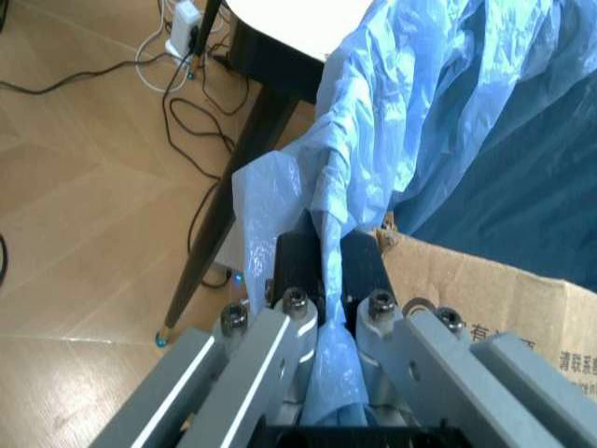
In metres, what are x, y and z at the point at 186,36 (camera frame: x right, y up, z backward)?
(-0.401, 0.512, -1.085)

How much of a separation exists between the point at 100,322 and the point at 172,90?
0.66 meters

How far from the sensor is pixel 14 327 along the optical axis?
675mm

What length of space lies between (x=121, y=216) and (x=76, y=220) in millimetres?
109

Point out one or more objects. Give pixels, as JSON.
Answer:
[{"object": "brown cardboard box", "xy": [476, 290]}, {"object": "crinkled light-blue bag", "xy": [420, 122]}]

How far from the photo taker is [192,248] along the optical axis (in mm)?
554

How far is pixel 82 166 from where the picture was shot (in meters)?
0.86

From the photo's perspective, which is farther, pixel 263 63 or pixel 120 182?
pixel 120 182

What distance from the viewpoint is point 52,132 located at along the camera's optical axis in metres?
0.86

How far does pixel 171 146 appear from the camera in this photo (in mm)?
1020

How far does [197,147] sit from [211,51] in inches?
15.25

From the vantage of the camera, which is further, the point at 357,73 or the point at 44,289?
the point at 44,289

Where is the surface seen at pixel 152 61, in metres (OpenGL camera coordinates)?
(-0.536, 0.458, -1.110)

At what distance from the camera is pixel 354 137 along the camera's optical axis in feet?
0.39

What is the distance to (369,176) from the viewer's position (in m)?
0.13

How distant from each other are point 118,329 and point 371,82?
2.748 ft

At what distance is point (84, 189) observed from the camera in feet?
2.78
